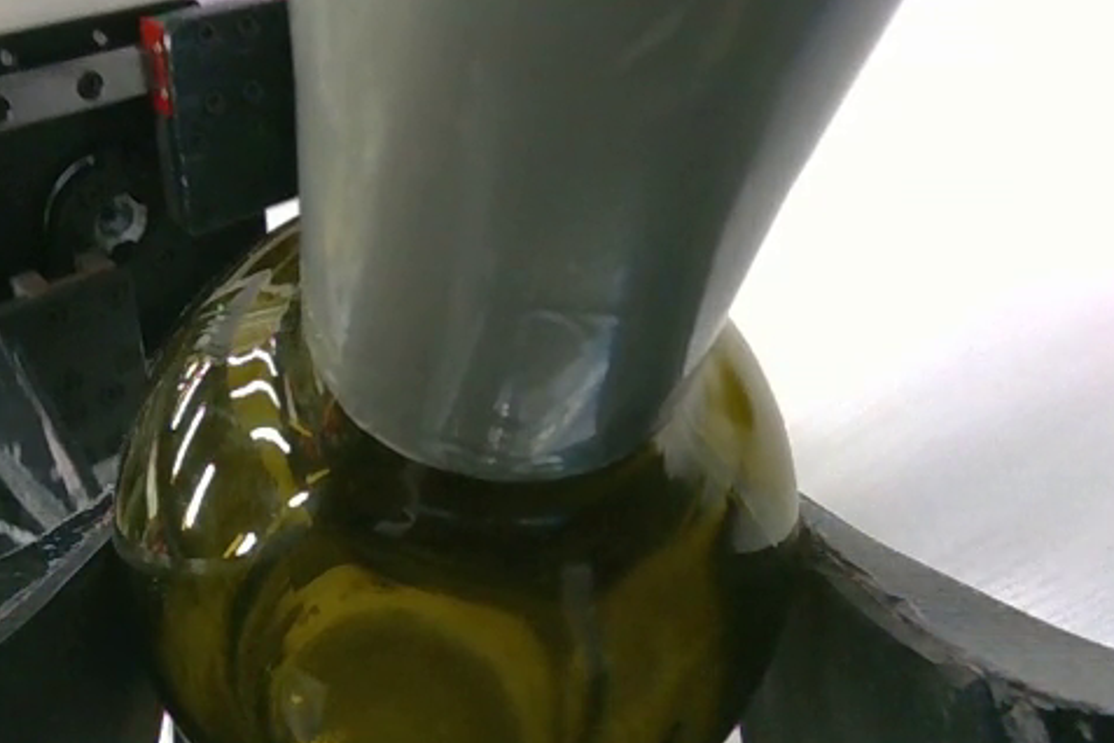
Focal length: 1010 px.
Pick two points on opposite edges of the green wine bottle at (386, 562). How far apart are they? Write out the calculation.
Actual span ≈ 7.0 cm
Opposite edges: (117, 502), (768, 648)
Span in the image = √((768 − 117)² + (648 − 502)²) = 667 px
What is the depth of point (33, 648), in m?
0.087
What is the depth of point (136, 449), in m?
0.110
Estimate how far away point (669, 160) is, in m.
0.061
